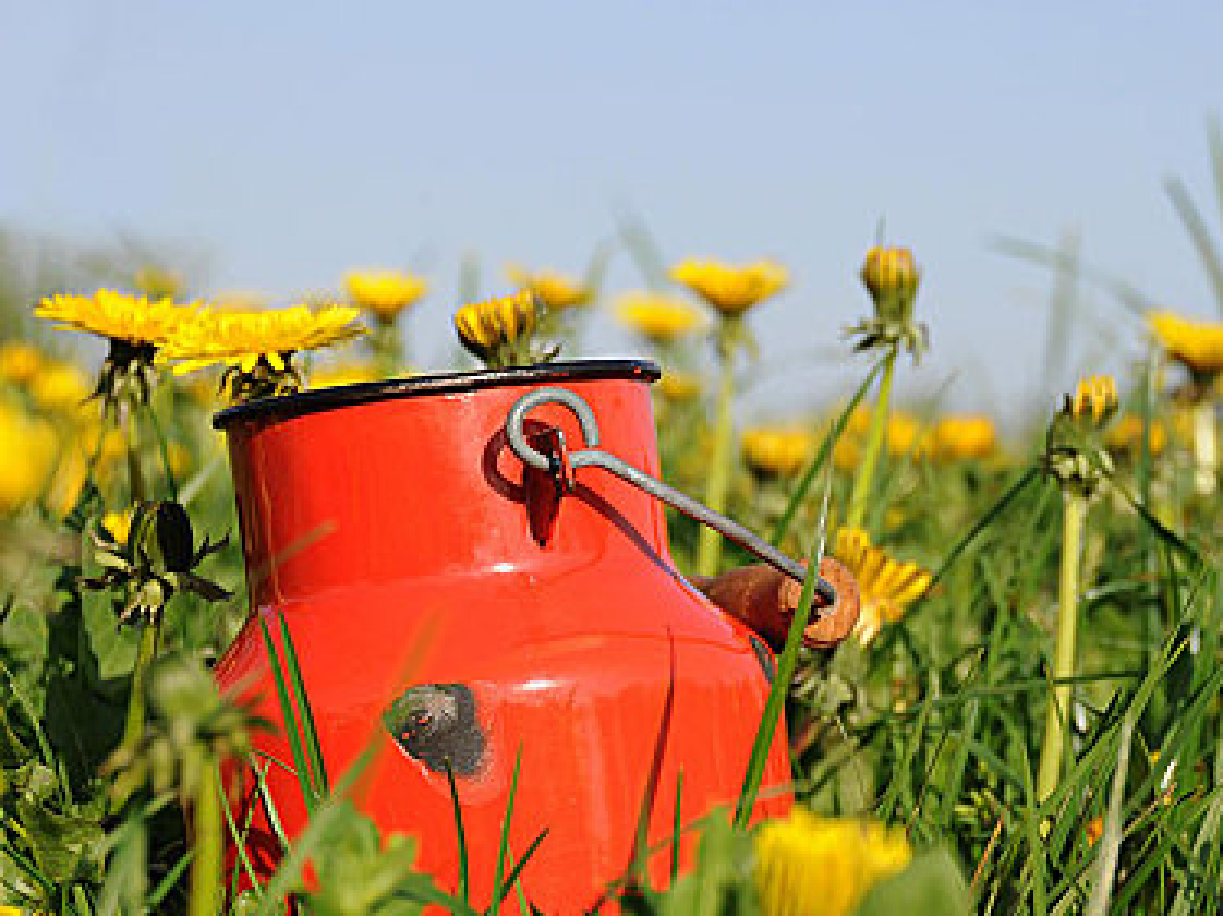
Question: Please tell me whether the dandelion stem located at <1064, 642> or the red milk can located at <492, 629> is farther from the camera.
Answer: The dandelion stem

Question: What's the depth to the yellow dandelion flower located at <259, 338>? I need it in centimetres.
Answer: 62.7 centimeters

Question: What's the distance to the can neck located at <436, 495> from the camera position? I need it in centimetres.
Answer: 59.3 centimeters

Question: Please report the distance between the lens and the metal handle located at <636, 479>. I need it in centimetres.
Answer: 59.3 centimeters

